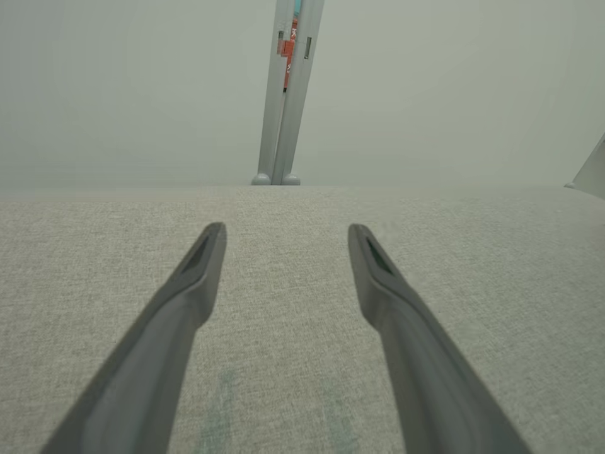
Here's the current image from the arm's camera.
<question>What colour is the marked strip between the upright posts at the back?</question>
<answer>Red-orange with white markings</answer>
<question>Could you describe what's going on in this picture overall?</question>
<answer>A gripper is held open over a broad, grey, speckled surface with nothing lying between its fingers. Behind the surface is a plain pale backdrop, with upright grey posts and a bright marked strip between them.</answer>
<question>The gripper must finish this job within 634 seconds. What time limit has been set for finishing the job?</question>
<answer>634 seconds</answer>
<question>the depth at the grey post located at 292,97 in m?</question>
<answer>0.564 meters</answer>
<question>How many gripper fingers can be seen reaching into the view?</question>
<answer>Two gripper fingers are visible.</answer>
